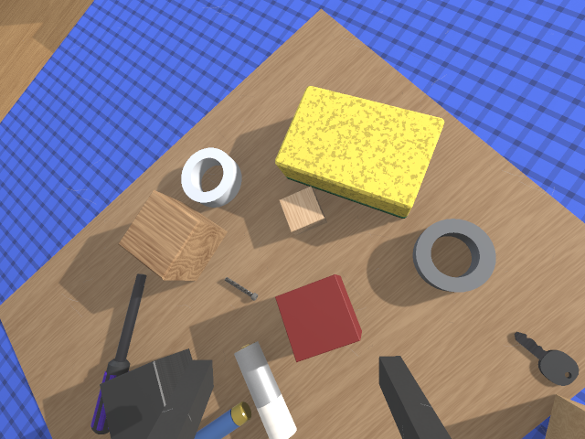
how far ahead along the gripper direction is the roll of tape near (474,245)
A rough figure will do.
Roughly 109 mm.
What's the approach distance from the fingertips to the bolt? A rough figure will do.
Looks like 149 mm.
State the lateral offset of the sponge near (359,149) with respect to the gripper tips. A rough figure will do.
Close to 49 mm right.
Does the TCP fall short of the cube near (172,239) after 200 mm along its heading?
Nope
